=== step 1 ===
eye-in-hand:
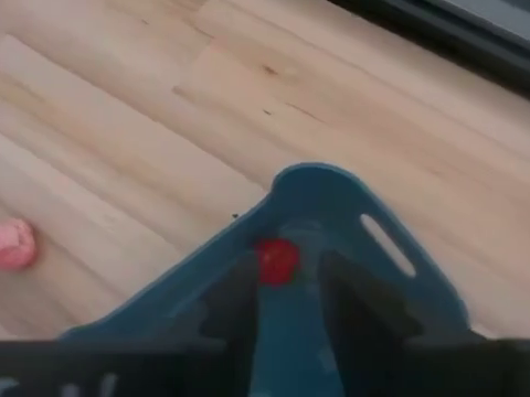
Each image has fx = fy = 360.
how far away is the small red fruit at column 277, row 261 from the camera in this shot 17.9cm from the camera.
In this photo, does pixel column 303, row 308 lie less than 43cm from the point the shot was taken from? yep
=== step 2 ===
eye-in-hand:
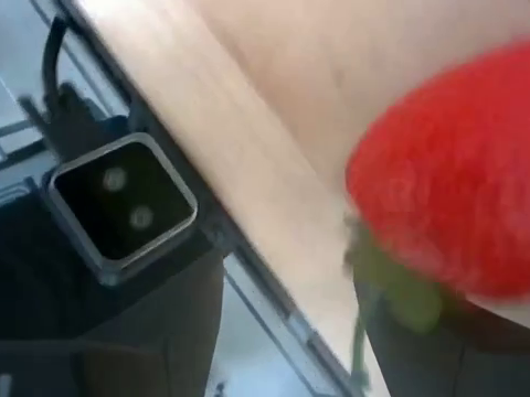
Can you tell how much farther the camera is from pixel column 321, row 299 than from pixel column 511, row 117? Estimated 8.6cm.
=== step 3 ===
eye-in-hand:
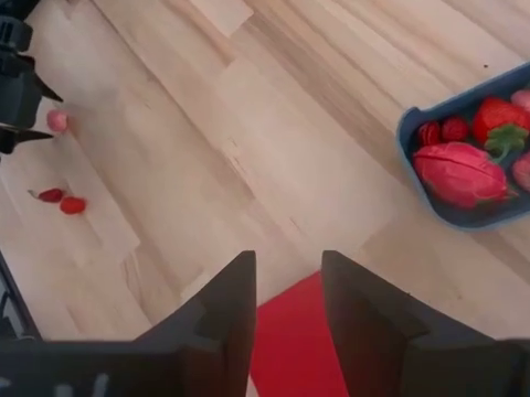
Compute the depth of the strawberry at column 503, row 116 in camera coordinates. 27.1cm.
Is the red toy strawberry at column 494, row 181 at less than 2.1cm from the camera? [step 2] nope
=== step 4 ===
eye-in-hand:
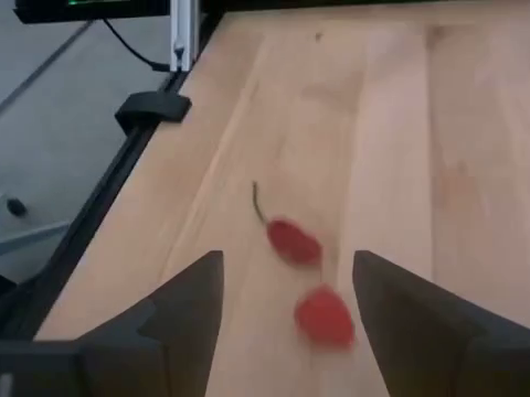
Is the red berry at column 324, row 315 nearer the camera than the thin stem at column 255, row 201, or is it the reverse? the red berry
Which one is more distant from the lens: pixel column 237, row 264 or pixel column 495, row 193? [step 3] Pixel column 495, row 193, by depth.
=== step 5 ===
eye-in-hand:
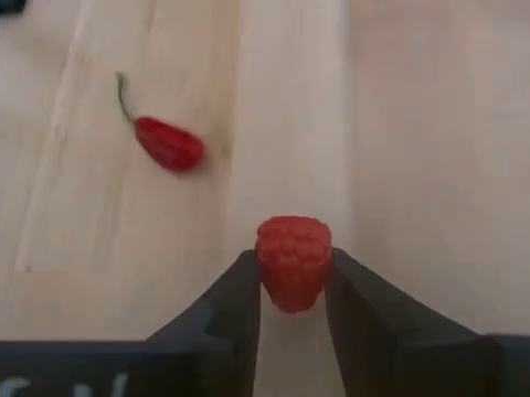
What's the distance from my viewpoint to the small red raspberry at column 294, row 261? It's 9.1cm away.
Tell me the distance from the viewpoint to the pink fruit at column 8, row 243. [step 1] The pink fruit at column 8, row 243 sits about 19.8cm away.
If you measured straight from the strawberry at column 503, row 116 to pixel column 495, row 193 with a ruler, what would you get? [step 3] About 6.0cm, straight-line.
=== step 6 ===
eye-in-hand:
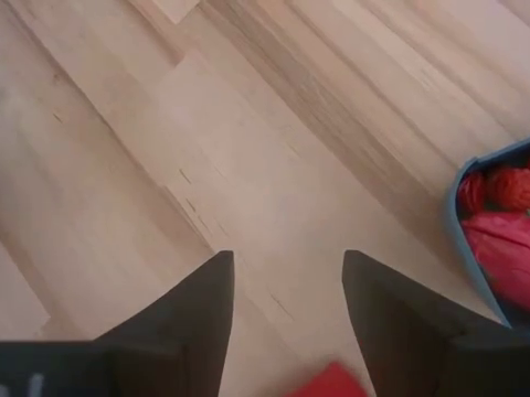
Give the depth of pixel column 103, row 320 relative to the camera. 27.4cm or so.
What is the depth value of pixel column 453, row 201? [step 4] 19.8cm, roughly.
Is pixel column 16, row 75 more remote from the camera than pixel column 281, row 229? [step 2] yep
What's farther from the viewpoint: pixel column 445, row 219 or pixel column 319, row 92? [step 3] I'd go with pixel column 319, row 92.
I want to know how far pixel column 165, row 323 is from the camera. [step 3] About 6.2cm from the camera.
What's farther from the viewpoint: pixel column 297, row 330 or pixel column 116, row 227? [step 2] Pixel column 297, row 330 is more distant.
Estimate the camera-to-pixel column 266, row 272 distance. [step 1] About 17.9cm from the camera.
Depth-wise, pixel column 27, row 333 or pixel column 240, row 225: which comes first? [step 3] It's pixel column 240, row 225.
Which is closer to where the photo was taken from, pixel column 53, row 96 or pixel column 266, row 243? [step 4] Pixel column 266, row 243 is the nearer one.
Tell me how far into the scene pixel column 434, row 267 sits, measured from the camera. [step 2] 6.2cm from the camera.
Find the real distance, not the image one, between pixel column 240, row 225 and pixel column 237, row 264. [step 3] About 28.3cm apart.
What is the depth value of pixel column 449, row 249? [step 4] It's roughly 18.1cm from the lens.
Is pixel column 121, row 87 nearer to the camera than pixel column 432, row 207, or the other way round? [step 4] Pixel column 432, row 207 is closer.
